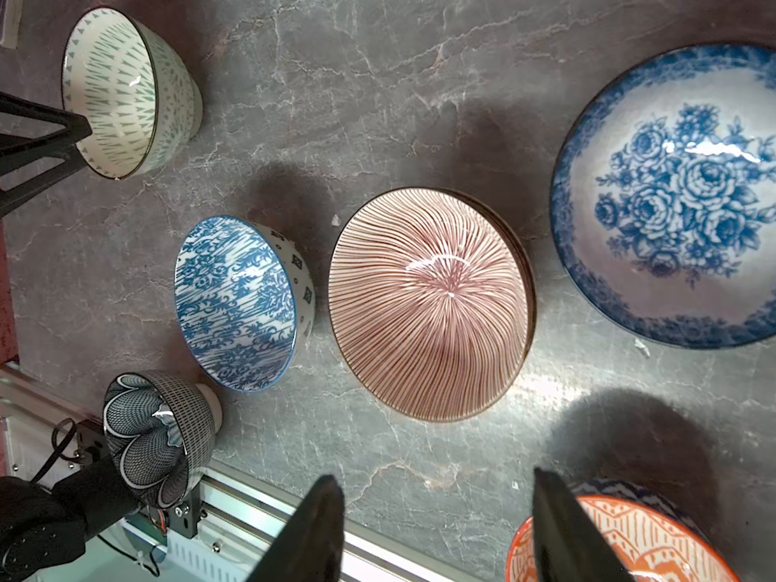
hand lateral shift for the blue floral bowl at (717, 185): Right: 14.2cm.
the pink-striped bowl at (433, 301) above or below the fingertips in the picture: Above.
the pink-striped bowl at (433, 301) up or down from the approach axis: Down.
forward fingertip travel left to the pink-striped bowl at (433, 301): 16.4cm.
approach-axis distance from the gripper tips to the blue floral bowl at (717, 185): 14.7cm.
